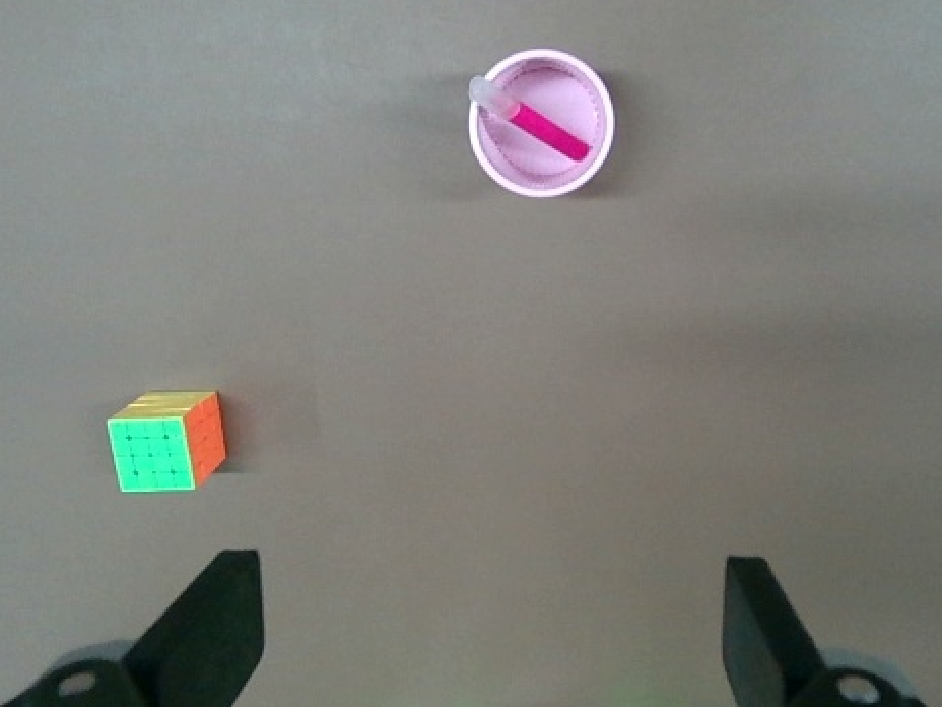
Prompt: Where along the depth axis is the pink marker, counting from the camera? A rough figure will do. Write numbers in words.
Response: forty-seven centimetres

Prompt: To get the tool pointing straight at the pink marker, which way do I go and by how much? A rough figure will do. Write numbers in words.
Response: two centimetres to the left; sixteen centimetres up

